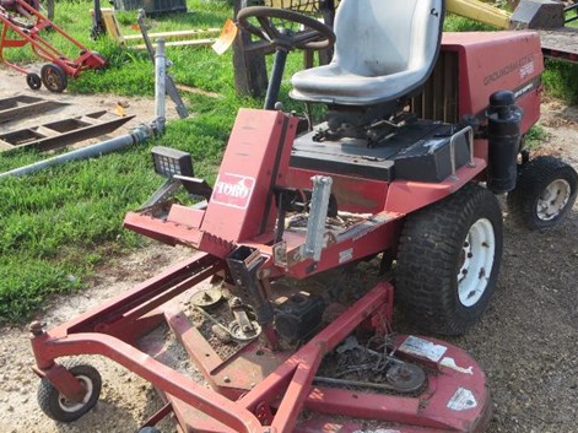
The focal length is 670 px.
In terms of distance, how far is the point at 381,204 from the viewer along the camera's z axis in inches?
120

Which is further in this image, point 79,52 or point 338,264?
point 79,52

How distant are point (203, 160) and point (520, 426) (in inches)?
136

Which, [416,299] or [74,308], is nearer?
[416,299]

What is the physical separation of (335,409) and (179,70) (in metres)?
6.14

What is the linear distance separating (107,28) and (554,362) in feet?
24.3

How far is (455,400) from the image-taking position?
2.44m

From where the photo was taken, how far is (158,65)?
583 centimetres

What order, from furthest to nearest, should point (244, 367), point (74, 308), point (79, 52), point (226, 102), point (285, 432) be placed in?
point (79, 52) > point (226, 102) > point (74, 308) > point (244, 367) > point (285, 432)

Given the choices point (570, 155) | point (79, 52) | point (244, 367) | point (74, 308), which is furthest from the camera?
point (79, 52)

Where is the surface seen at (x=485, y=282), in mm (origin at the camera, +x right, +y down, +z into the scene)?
(982, 332, 3302)

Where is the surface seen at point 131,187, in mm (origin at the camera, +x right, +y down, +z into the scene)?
(-1094, -206, 4813)

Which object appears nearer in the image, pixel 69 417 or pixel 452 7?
pixel 69 417

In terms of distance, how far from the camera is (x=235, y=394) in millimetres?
2570

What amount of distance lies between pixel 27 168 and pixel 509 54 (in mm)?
3415

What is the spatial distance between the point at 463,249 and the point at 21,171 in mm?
3337

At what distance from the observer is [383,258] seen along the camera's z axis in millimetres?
3346

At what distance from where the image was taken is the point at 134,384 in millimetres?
3011

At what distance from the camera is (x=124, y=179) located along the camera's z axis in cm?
489

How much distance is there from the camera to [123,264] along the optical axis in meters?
4.01

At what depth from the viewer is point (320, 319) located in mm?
2765

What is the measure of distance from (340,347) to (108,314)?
979 mm

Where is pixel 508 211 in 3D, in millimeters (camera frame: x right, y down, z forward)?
(1443, -32, 4329)
